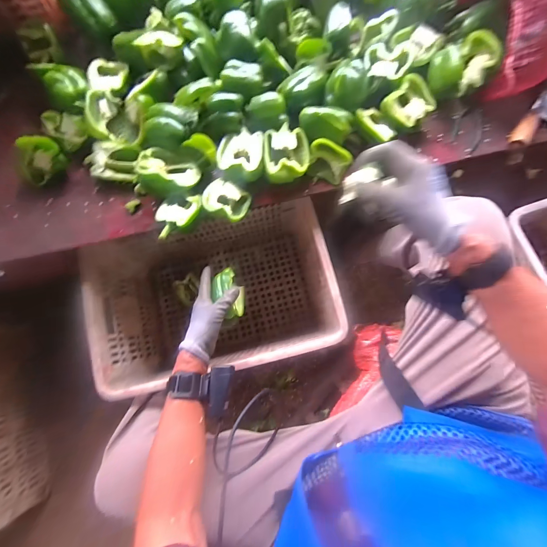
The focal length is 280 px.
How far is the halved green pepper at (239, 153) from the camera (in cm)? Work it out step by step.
Edge pixels: (244, 129), (244, 183)
Actual span ≈ 10.7 cm
Span in the image = 183 - 129 = 54 px
Distance from the camera = focal length · actual span / span in the image = 280 · 10.7 / 54 = 55.5 cm
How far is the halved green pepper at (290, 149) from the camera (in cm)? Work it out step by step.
Edge pixels: (286, 122), (286, 183)
Actual span ≈ 12.2 cm
Span in the image = 183 - 122 = 61 px
Distance from the camera = focal length · actual span / span in the image = 280 · 12.2 / 61 = 56.0 cm
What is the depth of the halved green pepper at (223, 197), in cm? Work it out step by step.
Edge pixels: (204, 190), (247, 211)
Actual span ≈ 9.4 cm
Span in the image = √((247 - 204)² + (211 - 190)²) = 48 px
Distance from the camera = focal length · actual span / span in the image = 280 · 9.4 / 48 = 54.8 cm
